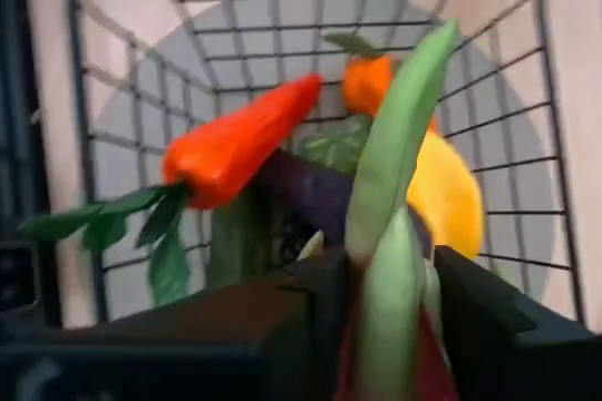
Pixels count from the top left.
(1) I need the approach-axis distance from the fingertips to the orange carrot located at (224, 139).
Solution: 8.3 cm
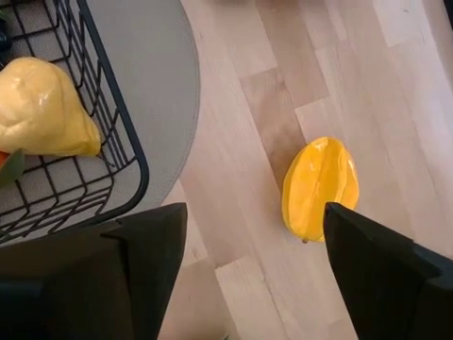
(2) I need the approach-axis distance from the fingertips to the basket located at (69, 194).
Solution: 15.5 cm
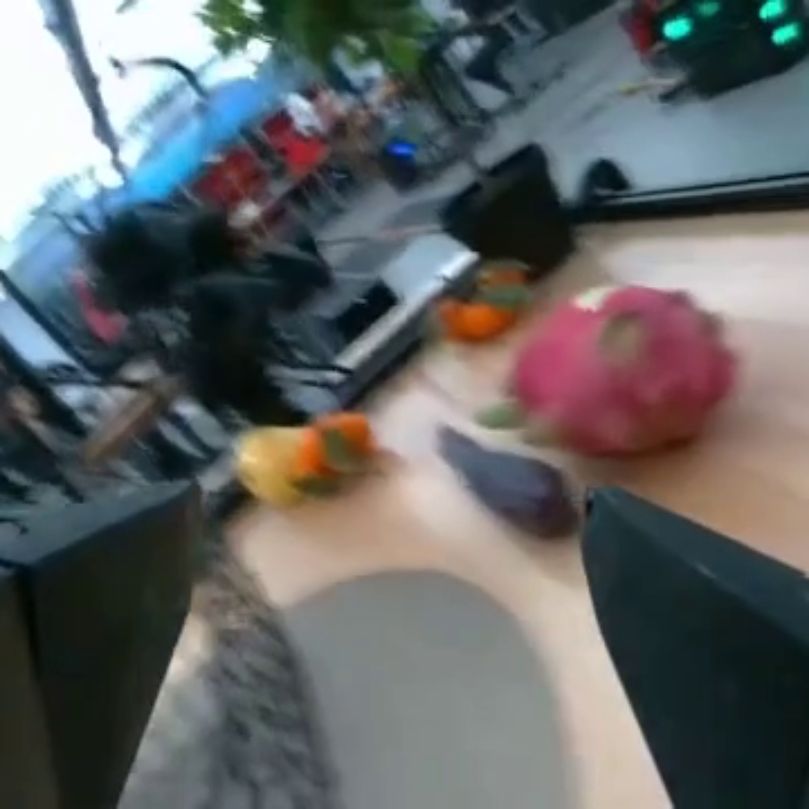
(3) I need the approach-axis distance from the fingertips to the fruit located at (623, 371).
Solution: 25.2 cm
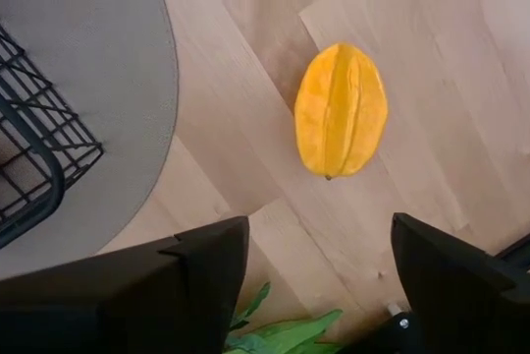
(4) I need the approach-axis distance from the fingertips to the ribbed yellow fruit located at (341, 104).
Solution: 13.5 cm
